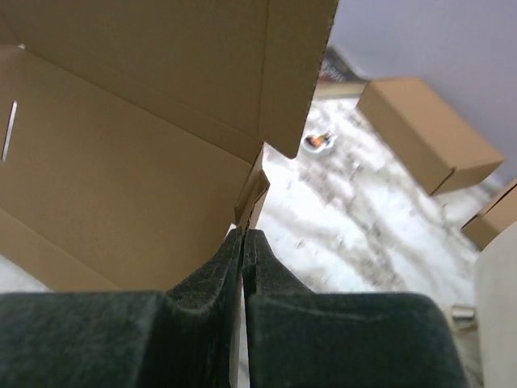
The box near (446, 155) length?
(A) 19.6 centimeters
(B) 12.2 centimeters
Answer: A
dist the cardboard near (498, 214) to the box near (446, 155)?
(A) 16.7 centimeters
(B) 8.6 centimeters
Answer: B
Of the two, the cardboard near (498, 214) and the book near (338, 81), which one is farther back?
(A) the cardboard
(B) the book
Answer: B
